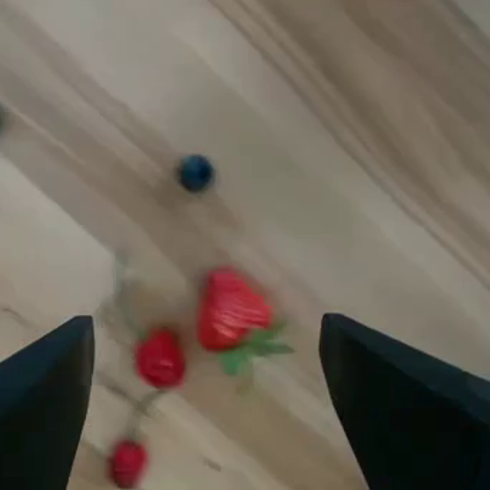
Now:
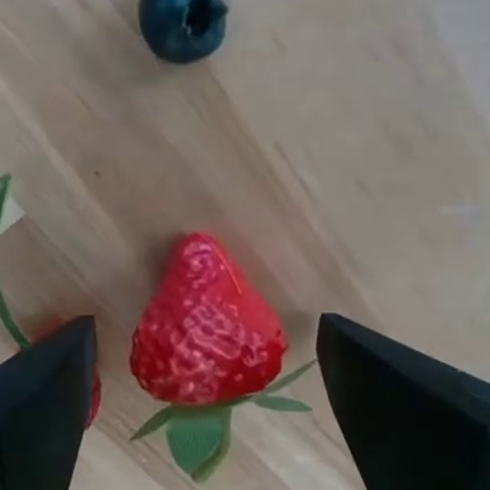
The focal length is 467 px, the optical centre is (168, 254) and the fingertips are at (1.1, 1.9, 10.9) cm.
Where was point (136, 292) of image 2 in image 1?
[195, 305]
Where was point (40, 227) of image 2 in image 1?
[142, 280]
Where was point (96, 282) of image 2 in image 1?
[175, 304]
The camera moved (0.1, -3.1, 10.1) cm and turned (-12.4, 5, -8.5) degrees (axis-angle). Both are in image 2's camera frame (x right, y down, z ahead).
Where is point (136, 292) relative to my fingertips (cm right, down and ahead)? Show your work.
In image 1: (195, 305)
Lens distortion: small
Without the rotation = (195, 305) rotated by (12.4, -5, 8.5) degrees = (154, 204)
Shift in y = 204 - 292 = -88 px
Pixels from centre = 204 - 254 = -50 px
Depth = (focal length * move down - pixels from centre * move ahead) / shift = (467 * (-3.1) - (-50) * 10.1) / (-88) = (-1447.7 - (-505)) / (-88) = -942.7 / (-88) = 10.7 cm
Right of the camera = (x - centre x) * depth / focal length = (136 - 168) * 10.7 / 467 = -0.7 cm
Down from the camera = (y - centre y) * depth / focal length = (292 - 254) * 10.7 / 467 = 0.9 cm
From the fingertips = (right, down, depth) - fingertips = (-0.7, 0.9, 10.7) - (1.1, 1.9, 10.9) = (-1.8, -1.0, -0.2) cm
Is that point where the fingertips would close? yes
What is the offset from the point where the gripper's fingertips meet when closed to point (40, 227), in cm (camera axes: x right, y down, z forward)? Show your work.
In image 1: (142, 280)
Lens distortion: small
Without the rotation = (142, 280) rotated by (12.4, -5, 8.5) degrees = (104, 171)
Shift in x = 104 - 40 = 64 px
Pixels from centre = 104 - 168 = -64 px
Depth = (focal length * move right - pixels from centre * move ahead) / shift = (467 * 0.1 - (-64) * 10.1) / 64 = (46.7 - (-646.4)) / 64 = 693.1 / 64 = 10.8 cm
Right of the camera = (x - centre x) * depth / focal length = (40 - 168) * 10.8 / 467 = -3.0 cm
Down from the camera = (y - centre y) * depth / focal length = (227 - 254) * 10.8 / 467 = -0.6 cm
From the fingertips = (right, down, depth) - fingertips = (-3.0, -0.6, 10.8) - (1.1, 1.9, 10.9) = (-4.1, -2.5, -0.1) cm
Is that point where the fingertips would close? no
